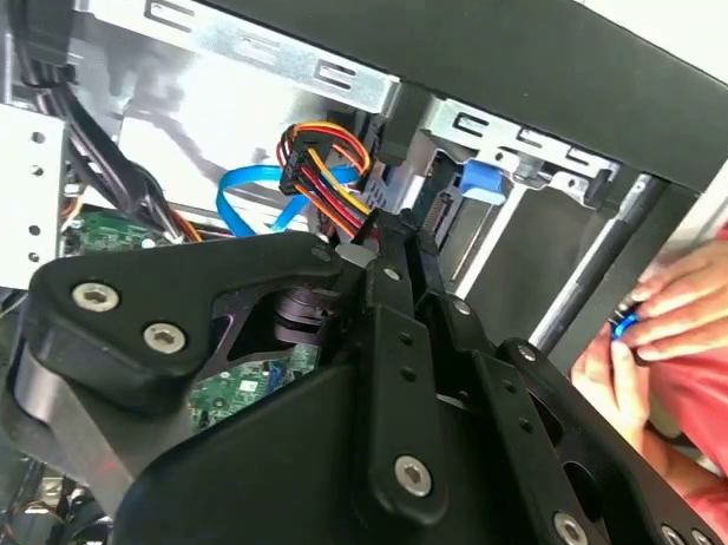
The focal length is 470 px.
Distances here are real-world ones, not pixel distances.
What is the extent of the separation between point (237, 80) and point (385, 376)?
258mm

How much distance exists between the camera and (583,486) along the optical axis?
95mm

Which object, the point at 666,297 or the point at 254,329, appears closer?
the point at 254,329

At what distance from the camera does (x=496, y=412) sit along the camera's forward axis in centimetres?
8.4

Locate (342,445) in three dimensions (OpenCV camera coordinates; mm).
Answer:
(-3, 26, 71)

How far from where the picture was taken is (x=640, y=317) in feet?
1.417

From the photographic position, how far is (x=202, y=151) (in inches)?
11.90

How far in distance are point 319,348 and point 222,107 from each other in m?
0.228

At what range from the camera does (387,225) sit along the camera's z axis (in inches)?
5.85

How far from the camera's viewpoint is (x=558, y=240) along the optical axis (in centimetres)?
23.0

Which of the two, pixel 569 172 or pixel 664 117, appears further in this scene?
pixel 569 172

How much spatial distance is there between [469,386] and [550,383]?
24 millimetres

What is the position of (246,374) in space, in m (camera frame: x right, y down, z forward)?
(-0.099, 0.085, 0.392)

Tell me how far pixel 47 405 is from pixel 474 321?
93mm

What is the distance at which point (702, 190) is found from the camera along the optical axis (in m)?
0.179

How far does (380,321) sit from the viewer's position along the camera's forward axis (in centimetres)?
9.2

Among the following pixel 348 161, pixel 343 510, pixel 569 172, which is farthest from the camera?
pixel 348 161

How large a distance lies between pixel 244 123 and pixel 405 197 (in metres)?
0.160

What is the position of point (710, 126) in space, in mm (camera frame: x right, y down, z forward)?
(125, -52, 165)

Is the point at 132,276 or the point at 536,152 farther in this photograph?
the point at 536,152

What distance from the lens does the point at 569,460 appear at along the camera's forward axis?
3.88 inches

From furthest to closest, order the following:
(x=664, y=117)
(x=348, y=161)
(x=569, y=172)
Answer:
(x=348, y=161), (x=569, y=172), (x=664, y=117)

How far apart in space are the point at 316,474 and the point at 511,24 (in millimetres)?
130
